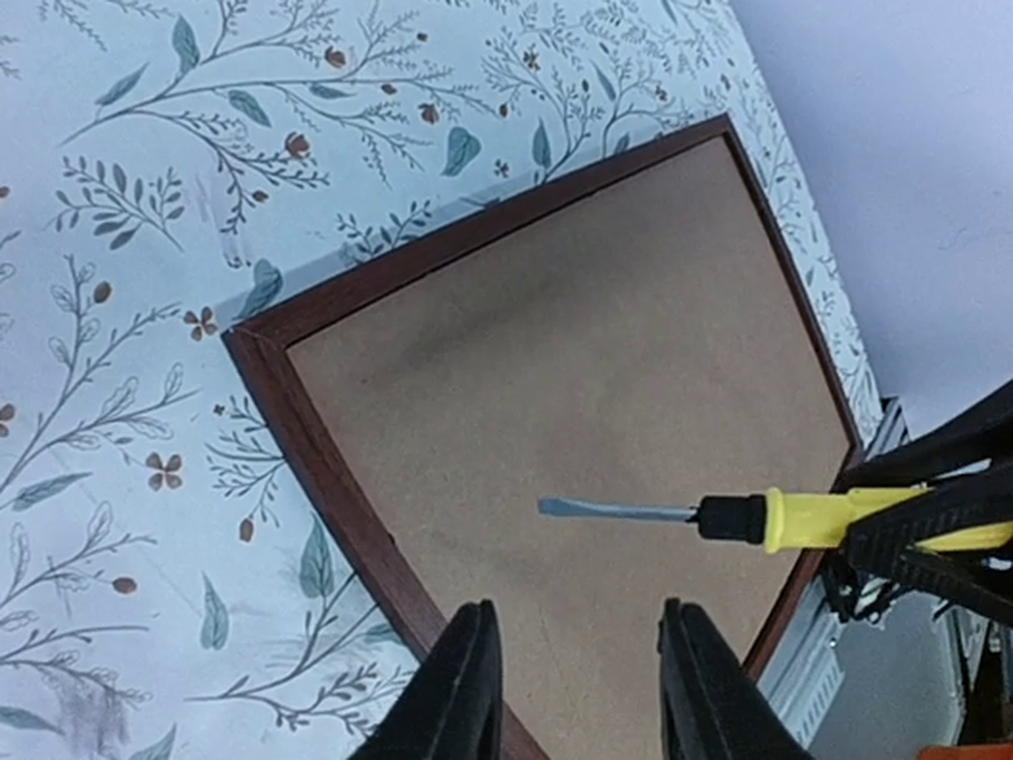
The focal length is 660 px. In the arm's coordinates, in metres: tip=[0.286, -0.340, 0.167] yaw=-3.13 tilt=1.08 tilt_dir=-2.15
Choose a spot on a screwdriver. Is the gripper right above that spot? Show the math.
Screwdriver: pixel (779, 521)
Going straight down, the gripper lands at: (251, 565)
Gap right in the picture ≈ 0.092 m
Gap up in the picture ≈ 0.019 m
Picture right, in the arm's axes = (cos(yaw), sin(yaw)) = (cos(-3.13), sin(-3.13)) = (-1.000, -0.012)
Picture up, in the arm's axes = (-sin(yaw), cos(yaw)) = (0.012, -1.000)
Move = gap right × picture right + gap up × picture up = 0.092 × (-1.000, -0.012) + 0.019 × (0.012, -1.000) = (-0.092, -0.020) m
Goal = tip + move = (0.286, -0.340) + (-0.092, -0.020) = (0.194, -0.360) m
Length of the move = √((-0.092)² + (-0.020)²) = 0.094 m
Lined up (within 0.02 m)? 0.094 ≥ 0.02, so no
